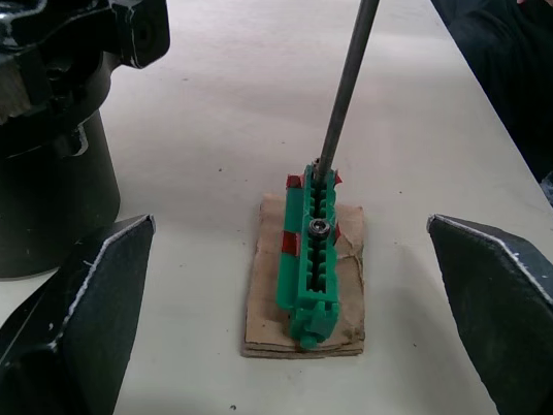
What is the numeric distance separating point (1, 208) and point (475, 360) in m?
0.104

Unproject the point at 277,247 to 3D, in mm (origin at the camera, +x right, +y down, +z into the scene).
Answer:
(0, 11, 110)

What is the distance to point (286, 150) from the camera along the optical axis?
14.3 cm

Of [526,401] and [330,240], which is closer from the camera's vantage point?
[526,401]

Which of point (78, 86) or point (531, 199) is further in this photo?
point (531, 199)

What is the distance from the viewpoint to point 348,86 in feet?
0.269

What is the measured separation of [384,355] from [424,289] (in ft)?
0.075

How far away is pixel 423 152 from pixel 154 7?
0.358 ft

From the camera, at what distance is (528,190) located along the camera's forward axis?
0.139m

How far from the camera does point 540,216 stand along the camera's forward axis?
130 millimetres

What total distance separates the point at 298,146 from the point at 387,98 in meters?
0.058

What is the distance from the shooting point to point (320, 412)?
8.2 centimetres

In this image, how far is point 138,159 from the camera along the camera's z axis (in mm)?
132

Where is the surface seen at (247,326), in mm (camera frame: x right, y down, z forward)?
(-7, 27, 92)

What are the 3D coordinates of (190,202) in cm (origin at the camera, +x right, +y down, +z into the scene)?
(-2.6, -0.1, 12.0)

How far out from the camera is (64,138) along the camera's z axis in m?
0.083

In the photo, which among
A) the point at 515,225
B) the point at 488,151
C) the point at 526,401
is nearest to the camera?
the point at 526,401

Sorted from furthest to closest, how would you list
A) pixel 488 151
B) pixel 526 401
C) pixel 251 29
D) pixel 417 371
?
pixel 251 29 → pixel 488 151 → pixel 417 371 → pixel 526 401

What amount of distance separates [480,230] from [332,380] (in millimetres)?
43

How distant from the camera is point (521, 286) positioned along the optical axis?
0.068 m

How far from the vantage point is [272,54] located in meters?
0.201

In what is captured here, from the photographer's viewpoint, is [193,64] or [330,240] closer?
[330,240]
